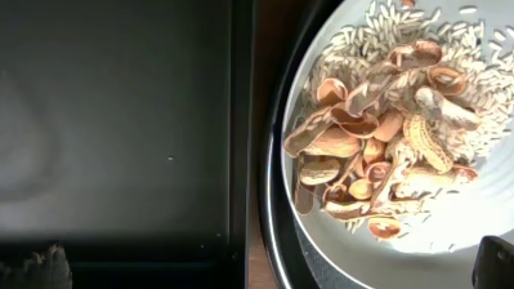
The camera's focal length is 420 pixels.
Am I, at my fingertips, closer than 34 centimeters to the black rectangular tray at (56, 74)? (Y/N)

Y

